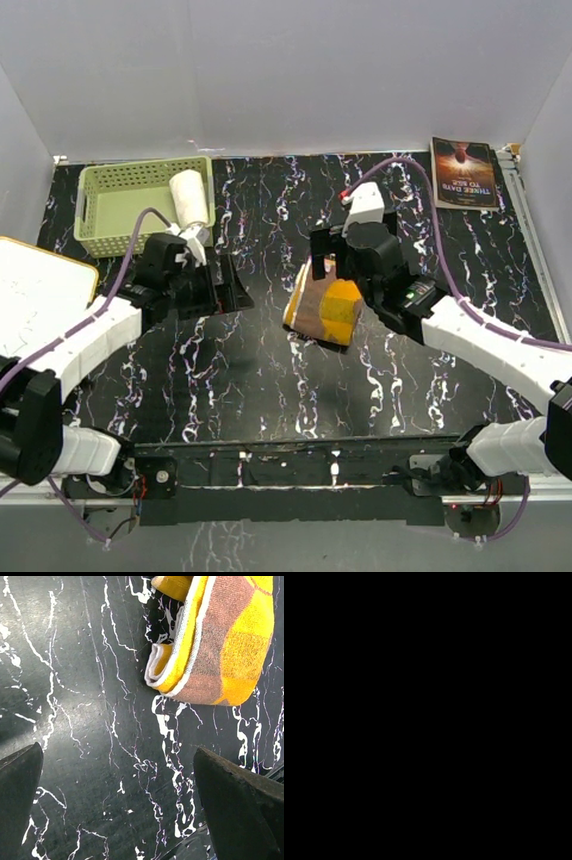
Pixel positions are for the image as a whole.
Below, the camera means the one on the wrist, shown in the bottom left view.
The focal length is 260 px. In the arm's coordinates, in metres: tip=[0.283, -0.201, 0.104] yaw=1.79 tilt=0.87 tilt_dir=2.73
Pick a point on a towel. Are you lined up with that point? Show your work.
Towel: pixel (216, 641)
Where the gripper would land, going straight down: (59, 725)
Offset right in the image ≈ 0.140 m
Offset up in the image ≈ 0.072 m
Image right, in the arm's axes = (cos(yaw), sin(yaw)) = (cos(1.79), sin(1.79)) = (-0.217, 0.976)
Image up, in the arm's axes = (-sin(yaw), cos(yaw)) = (-0.976, -0.217)
Move = offset right × image right + offset up × image up = 0.140 × (-0.217, 0.976) + 0.072 × (-0.976, -0.217) = (-0.101, 0.121) m
New position = tip + move = (0.283, -0.201) + (-0.101, 0.121) = (0.182, -0.080) m
Length of the move = √((-0.101)² + 0.121²) = 0.158 m
Lined up (within 0.02 m)? 0.158 ≥ 0.02, so no
